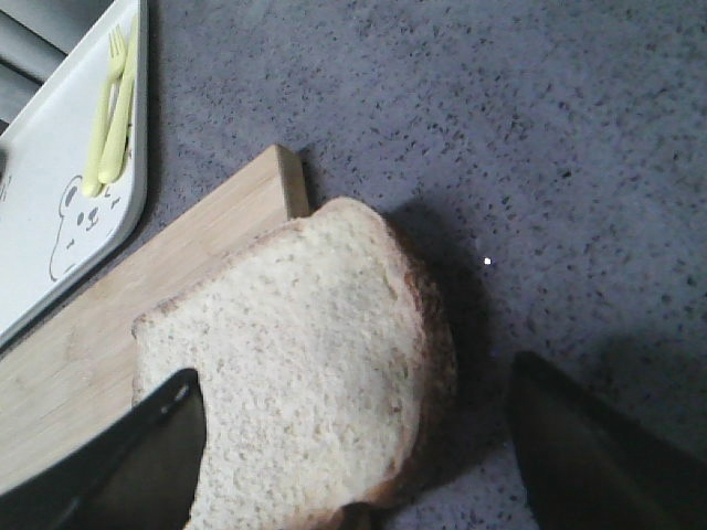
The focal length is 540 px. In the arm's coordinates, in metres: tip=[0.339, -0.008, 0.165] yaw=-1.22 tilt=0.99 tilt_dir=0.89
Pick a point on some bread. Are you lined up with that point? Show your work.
Bread: pixel (299, 353)
Spot straight below the gripper: (449, 420)
Gap right in the image ≈ -0.048 m
Gap up in the image ≈ 0.025 m
Image right, in the arm's axes = (cos(yaw), sin(yaw)) = (cos(-1.22), sin(-1.22)) = (0.344, -0.939)
Image up, in the arm's axes = (-sin(yaw), cos(yaw)) = (0.939, 0.344)
Move = gap right × image right + gap up × image up = -0.048 × (0.344, -0.939) + 0.025 × (0.939, 0.344) = (0.007, 0.054) m
Goal = tip + move = (0.339, -0.008) + (0.007, 0.054) = (0.346, 0.046) m
Length of the move = √(0.007² + 0.054²) = 0.054 m
Lined up (within 0.02 m)? 0.054 ≥ 0.02, so no
